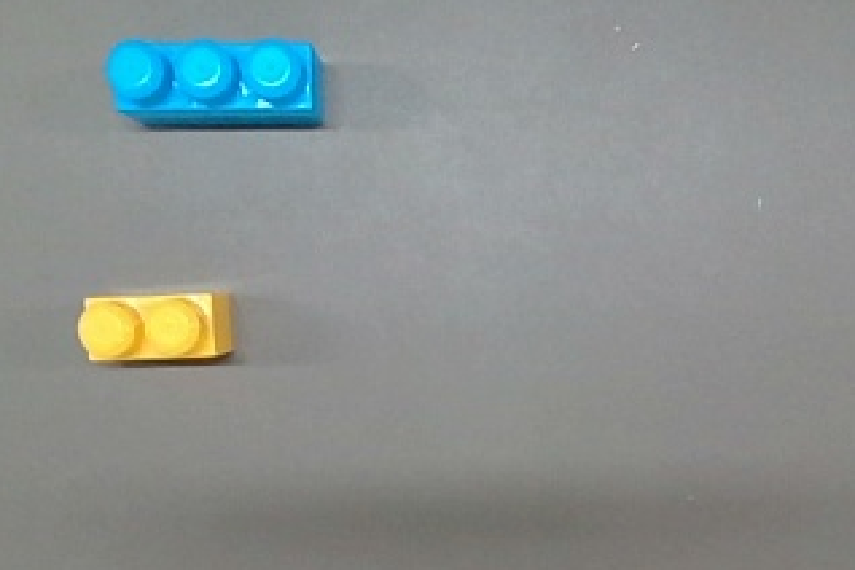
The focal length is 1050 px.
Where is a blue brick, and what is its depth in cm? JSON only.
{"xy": [170, 82], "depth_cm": 48.8}
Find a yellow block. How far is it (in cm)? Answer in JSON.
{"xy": [189, 323], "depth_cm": 49.6}
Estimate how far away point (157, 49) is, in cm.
48.5
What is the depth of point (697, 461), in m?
0.553
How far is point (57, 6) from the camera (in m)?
0.524
